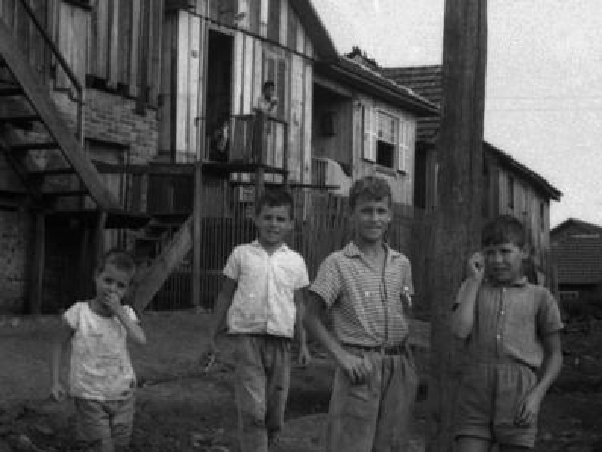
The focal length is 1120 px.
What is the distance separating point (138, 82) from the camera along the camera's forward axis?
19.1 m

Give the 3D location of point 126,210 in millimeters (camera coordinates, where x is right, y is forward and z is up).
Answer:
(-2679, 17272, 242)

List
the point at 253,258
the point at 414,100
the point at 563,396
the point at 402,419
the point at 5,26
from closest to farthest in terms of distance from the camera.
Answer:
the point at 402,419, the point at 253,258, the point at 563,396, the point at 5,26, the point at 414,100

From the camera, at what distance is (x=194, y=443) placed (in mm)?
8325

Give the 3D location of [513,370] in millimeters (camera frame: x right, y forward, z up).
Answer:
(916, 4769, -624)

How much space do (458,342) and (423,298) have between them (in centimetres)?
1476

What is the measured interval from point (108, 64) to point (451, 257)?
12.9m

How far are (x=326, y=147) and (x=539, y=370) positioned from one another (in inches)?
842

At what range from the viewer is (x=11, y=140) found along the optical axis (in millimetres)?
16563

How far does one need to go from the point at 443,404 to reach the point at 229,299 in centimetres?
155

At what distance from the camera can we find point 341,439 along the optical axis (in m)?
5.01

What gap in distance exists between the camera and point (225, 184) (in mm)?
20316

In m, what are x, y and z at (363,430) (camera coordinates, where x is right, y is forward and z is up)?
(0.28, 5.01, -0.92)

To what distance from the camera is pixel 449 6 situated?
6.94 metres

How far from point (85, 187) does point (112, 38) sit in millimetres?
3790

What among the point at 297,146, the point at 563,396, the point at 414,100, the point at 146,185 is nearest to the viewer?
the point at 563,396

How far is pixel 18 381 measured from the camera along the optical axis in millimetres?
9758

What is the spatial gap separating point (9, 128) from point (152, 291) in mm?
3425

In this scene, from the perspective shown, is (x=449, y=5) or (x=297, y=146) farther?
(x=297, y=146)

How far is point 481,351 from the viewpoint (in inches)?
191

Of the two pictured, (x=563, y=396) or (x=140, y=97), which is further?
(x=140, y=97)

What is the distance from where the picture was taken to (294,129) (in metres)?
23.6

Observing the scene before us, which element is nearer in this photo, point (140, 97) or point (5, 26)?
point (5, 26)
